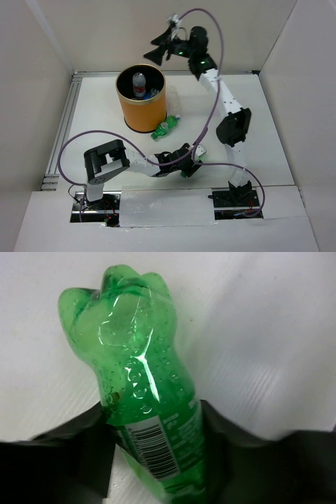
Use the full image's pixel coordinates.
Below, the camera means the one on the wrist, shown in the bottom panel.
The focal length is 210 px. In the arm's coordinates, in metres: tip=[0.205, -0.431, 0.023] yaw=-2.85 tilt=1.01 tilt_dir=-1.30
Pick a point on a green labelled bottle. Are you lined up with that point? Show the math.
Green labelled bottle: at (137, 357)
Where the gripper would land if it went straight down: (159, 403)
Error right in the picture ≈ -0.011 m
Error up in the picture ≈ 0.022 m
Picture right, in the arm's axes = (cos(yaw), sin(yaw)) = (cos(-2.85), sin(-2.85)) = (-0.958, -0.287)
Picture up, in the arm's axes = (-sin(yaw), cos(yaw)) = (0.287, -0.958)
Move = error right · picture right + error up · picture up = -0.011 · (-0.958, -0.287) + 0.022 · (0.287, -0.958) = (0.017, -0.018) m
Target = tip + move = (0.205, -0.431) + (0.017, -0.018) = (0.222, -0.449) m
Distance to move = √(0.017² + (-0.018)²) = 0.025 m
Lined up (within 0.02 m)? 0.025 ≥ 0.02, so no
